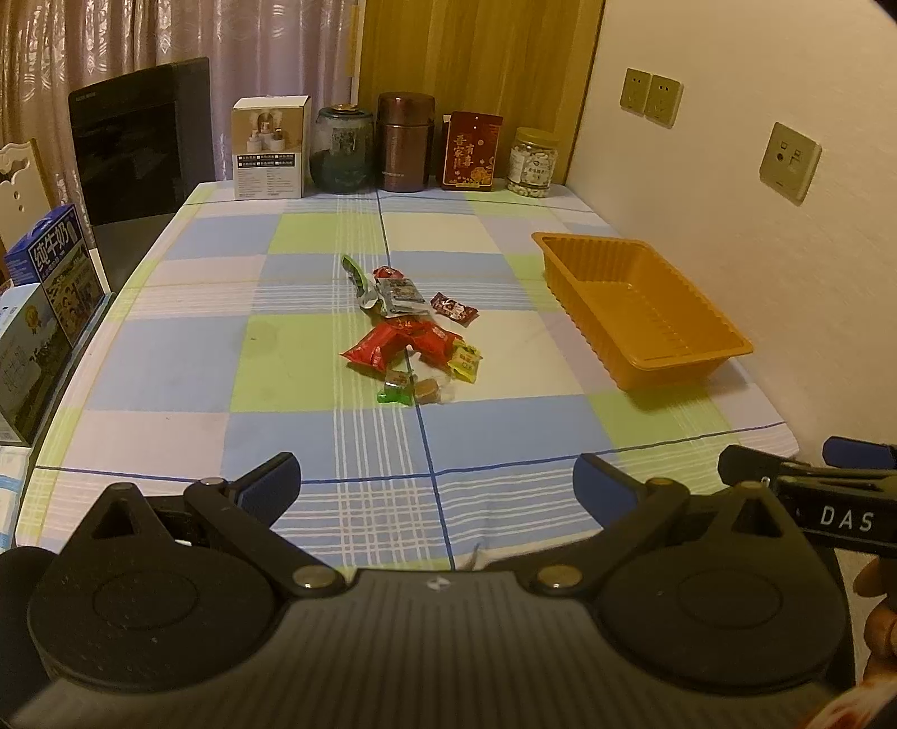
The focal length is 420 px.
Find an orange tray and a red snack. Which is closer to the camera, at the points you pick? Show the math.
Orange tray: pixel (643, 317), depth ≈ 53.9 cm
Red snack: pixel (381, 345), depth ≈ 40.2 cm
Depths: 40.2 < 53.9
Answer: red snack
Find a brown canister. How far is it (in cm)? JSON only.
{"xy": [403, 112], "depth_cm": 68.0}
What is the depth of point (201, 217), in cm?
63.1
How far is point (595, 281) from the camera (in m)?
0.59
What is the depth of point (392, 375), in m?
0.39
